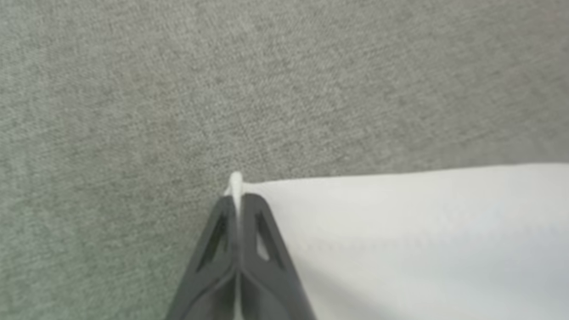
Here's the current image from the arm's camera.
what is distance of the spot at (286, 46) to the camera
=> 10.4 cm
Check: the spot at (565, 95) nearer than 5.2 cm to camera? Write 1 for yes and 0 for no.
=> 0
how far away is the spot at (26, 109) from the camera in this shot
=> 9.1 cm
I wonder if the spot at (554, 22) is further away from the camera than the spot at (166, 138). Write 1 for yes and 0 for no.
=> 1
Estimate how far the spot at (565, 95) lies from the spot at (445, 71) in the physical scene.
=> 2.9 cm
